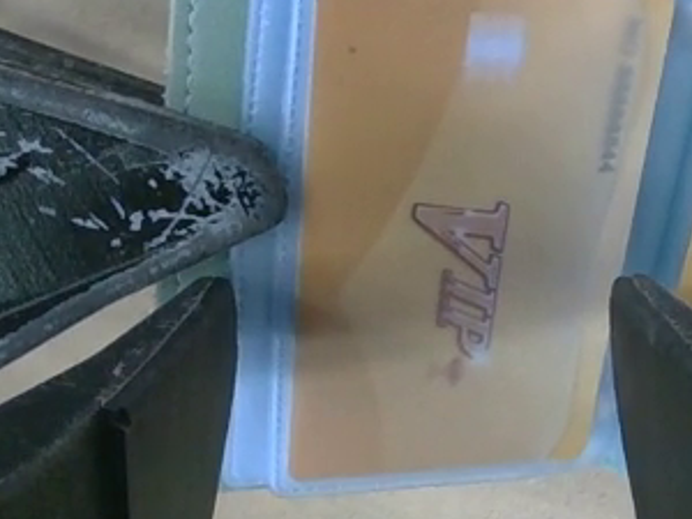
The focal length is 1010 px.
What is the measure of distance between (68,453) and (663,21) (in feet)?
0.337

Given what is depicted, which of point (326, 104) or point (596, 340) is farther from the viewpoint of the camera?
point (596, 340)

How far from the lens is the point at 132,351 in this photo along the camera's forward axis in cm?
11.4

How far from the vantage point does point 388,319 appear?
157 millimetres

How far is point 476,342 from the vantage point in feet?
0.532

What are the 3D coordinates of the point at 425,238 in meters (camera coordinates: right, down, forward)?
(0.012, -0.003, 0.152)

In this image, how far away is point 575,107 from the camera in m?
0.146

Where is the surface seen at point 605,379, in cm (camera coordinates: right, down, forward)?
(4.5, 2.1, 17.1)

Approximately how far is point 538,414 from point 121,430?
0.308ft

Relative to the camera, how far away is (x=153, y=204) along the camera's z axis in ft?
0.446

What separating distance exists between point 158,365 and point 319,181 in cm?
4.5

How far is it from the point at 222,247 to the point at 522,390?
59 mm

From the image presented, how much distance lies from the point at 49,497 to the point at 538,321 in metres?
0.100

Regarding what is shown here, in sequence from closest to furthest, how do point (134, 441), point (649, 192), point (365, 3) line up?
point (134, 441)
point (365, 3)
point (649, 192)

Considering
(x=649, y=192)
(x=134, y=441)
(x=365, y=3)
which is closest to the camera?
(x=134, y=441)

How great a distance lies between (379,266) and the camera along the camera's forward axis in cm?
15.3

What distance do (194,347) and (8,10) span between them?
0.418 ft

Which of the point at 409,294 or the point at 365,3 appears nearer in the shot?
the point at 365,3

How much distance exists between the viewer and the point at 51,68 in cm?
13.6

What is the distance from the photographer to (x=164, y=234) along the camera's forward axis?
0.452 feet

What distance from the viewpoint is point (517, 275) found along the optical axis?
0.519 feet

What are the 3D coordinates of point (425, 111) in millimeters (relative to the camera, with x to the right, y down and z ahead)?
(12, -21, 142)
